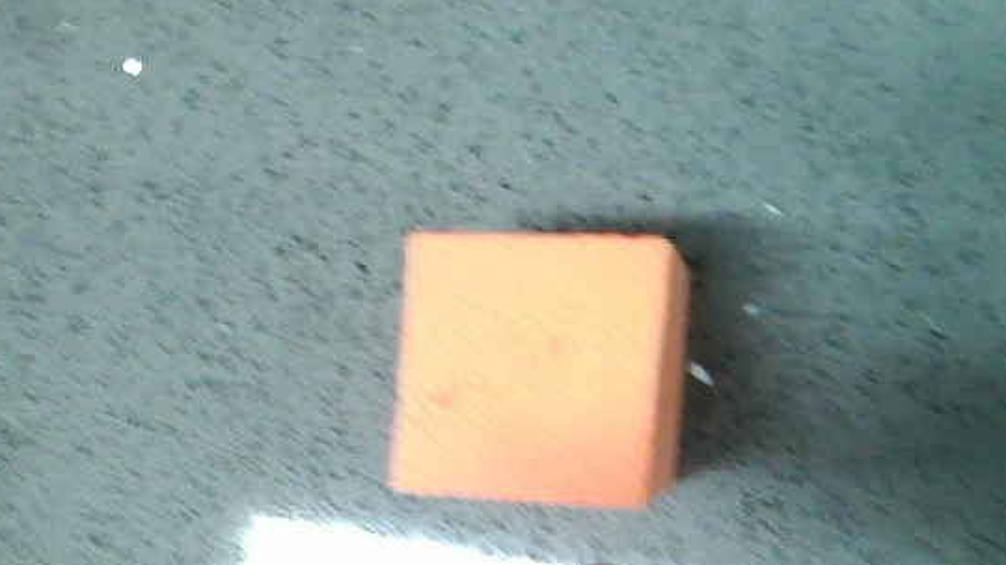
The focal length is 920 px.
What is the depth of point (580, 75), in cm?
26.5
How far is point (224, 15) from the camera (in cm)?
28.8
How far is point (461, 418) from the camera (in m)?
0.20
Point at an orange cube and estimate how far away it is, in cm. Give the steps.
Pixel: (537, 366)
Endpoints: (533, 503), (550, 233)
Size in the image = √((550 - 533)² + (503 - 233)²) = 271 px
Physical size ≈ 5.9 cm
Distance from the camera = focal length · physical size / size in the image = 920 · 5.9 / 271 = 20.0 cm
